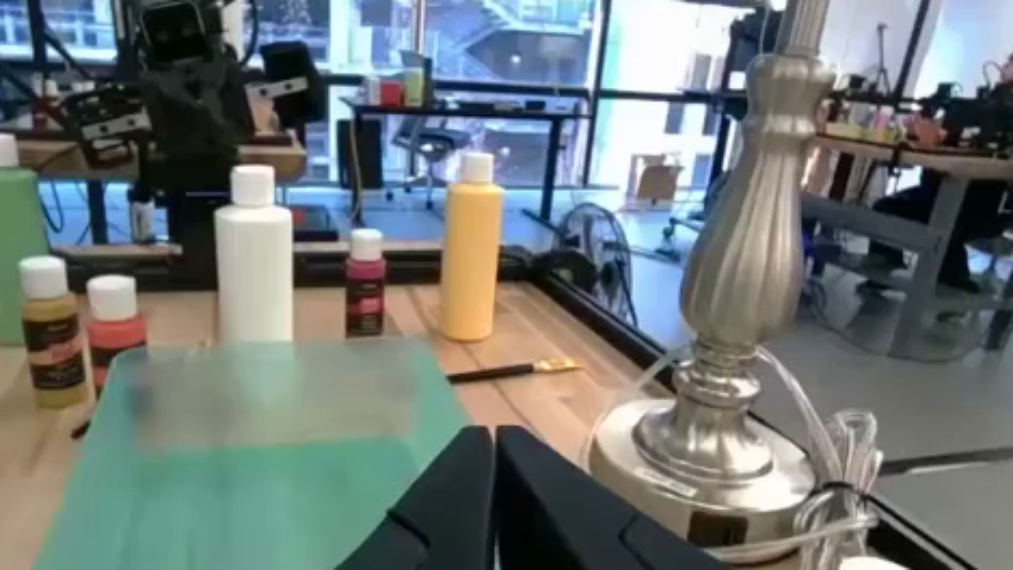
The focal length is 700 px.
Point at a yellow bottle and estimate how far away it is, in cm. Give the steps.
Pixel: (476, 197)
Endpoints: (464, 340), (479, 153)
Span in pixels = sqrt((479 - 464)**2 + (340 - 153)**2) = 188 px
True span ~ 16.4 cm
Depth = focal length * true span / span in pixels = 700 * 16.4 / 188 = 61.1 cm
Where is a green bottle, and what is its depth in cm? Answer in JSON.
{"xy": [1, 184], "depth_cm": 51.5}
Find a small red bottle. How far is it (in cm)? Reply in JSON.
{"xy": [115, 322], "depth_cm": 42.0}
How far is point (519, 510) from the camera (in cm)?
8.6
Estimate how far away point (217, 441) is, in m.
0.442
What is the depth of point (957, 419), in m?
2.519
